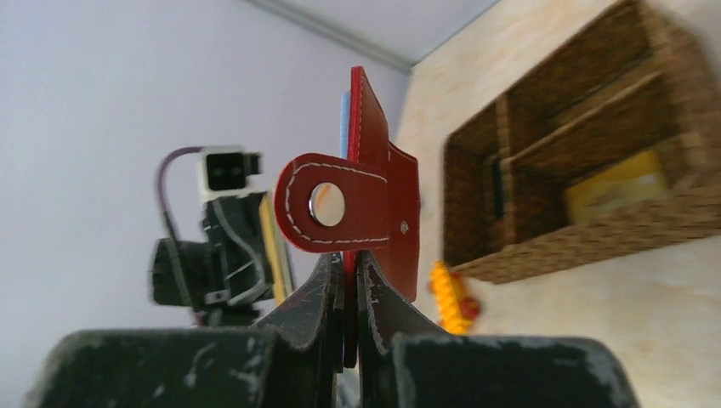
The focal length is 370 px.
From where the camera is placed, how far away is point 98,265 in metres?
0.696

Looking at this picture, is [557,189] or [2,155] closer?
[557,189]

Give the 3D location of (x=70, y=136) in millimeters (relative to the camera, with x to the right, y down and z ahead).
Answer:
(-548, -132, 686)

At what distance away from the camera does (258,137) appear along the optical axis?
0.811 meters

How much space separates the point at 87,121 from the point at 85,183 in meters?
0.118

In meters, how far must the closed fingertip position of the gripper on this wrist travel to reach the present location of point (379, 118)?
0.058

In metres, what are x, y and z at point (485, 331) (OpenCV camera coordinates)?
(0.151, 0.152, 0.443)

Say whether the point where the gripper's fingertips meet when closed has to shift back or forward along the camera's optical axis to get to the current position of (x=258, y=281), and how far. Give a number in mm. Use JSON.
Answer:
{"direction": "forward", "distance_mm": 138}

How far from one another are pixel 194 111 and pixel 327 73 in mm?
314

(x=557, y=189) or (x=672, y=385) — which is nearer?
(x=672, y=385)

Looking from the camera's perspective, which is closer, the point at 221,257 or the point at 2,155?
the point at 221,257

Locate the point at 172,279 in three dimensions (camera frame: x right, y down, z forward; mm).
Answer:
(-199, 77, 385)

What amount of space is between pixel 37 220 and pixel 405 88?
828 millimetres

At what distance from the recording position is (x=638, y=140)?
32.1 cm

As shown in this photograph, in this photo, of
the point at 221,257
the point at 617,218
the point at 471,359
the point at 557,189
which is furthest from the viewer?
the point at 557,189

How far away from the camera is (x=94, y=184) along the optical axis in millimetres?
697

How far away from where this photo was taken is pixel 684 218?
246 mm

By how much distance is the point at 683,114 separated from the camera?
233mm

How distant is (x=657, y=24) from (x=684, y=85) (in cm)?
6.1

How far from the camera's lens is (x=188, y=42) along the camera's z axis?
76.6 centimetres

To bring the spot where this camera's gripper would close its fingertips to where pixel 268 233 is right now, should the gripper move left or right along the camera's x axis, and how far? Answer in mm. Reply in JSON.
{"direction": "left", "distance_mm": 75}

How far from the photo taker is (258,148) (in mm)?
810

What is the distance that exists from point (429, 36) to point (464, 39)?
0.123 metres

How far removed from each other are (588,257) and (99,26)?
0.904m

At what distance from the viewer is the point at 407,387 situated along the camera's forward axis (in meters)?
0.031

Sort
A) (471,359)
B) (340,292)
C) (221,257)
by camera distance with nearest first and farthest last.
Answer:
(471,359) < (340,292) < (221,257)

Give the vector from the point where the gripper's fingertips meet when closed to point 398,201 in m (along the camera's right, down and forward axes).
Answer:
(0.022, -0.023, 0.027)
